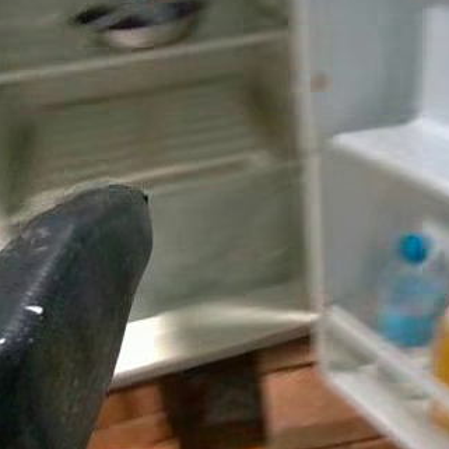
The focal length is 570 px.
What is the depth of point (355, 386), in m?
0.662
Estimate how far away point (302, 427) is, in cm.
76.1
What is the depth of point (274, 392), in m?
0.804
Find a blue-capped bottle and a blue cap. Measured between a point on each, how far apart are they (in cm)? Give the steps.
Blue-capped bottle: at (414, 287), depth ≈ 55.9 cm
Blue cap: at (414, 245), depth ≈ 54.4 cm
Difference across the image ≈ 4.3 cm
Depth difference = 55.9 − 54.4 = 1.5 cm
Distance = √(difference across the image² + depth difference²) = √(4.3² + 1.5²) = 4.6 cm
